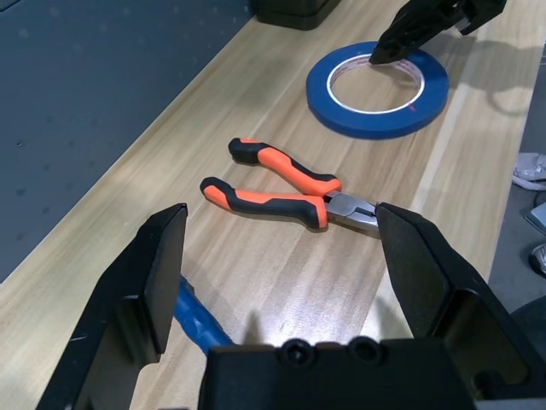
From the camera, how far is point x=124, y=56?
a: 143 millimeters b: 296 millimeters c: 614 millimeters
b: 296 millimeters

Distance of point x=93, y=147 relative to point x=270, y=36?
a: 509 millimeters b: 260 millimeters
b: 260 millimeters

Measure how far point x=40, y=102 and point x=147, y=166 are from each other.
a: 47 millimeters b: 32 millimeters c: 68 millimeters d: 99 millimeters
d: 99 millimeters

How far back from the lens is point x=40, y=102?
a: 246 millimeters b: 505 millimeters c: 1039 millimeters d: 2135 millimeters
a: 246 millimeters

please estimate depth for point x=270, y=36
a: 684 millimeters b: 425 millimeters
b: 425 millimeters

